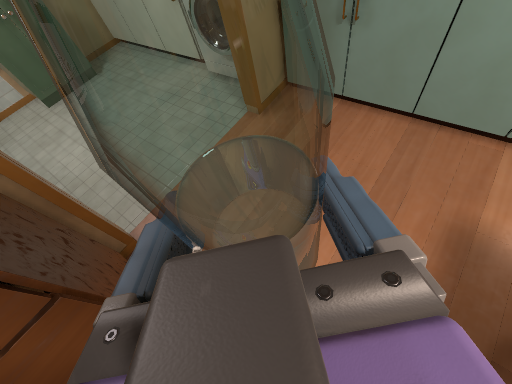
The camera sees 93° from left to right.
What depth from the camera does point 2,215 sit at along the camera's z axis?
63.7 cm

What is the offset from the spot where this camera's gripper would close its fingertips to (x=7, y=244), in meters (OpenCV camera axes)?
(-0.532, 0.113, 0.363)

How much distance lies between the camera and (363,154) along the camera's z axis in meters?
1.393

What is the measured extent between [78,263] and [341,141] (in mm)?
1392

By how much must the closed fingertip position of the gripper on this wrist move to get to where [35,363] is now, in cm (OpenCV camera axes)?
(-48.4, 38.0, 37.7)

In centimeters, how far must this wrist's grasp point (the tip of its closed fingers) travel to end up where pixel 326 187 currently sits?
5.4

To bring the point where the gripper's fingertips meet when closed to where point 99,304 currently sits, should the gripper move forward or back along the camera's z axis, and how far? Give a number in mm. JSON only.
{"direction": "forward", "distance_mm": 454}

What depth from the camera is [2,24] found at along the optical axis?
190.6cm

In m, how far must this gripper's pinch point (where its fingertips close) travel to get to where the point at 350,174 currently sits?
1.294

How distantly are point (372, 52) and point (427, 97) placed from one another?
37.5 centimetres

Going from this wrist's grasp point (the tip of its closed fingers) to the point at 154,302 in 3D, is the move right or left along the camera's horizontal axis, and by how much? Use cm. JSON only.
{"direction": "left", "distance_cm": 1.6}

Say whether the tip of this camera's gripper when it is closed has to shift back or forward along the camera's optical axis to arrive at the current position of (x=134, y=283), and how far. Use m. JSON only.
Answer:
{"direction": "back", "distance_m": 0.063}

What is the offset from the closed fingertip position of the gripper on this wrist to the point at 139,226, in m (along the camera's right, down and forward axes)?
(-0.677, 0.202, 1.256)

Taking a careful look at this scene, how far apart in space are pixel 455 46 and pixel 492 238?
33.24 inches

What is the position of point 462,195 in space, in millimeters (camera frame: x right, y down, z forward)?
(989, 17, 1159)

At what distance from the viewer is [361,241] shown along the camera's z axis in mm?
88

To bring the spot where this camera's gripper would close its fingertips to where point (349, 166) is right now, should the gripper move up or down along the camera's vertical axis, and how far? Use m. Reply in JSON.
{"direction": "up", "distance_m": 0.144}

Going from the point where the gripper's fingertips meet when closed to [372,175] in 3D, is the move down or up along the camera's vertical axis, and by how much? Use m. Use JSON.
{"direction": "up", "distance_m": 0.089}

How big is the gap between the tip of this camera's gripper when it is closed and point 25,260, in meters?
0.621

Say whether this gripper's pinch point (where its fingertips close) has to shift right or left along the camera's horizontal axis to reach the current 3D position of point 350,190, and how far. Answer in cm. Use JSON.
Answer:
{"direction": "right", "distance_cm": 4.8}
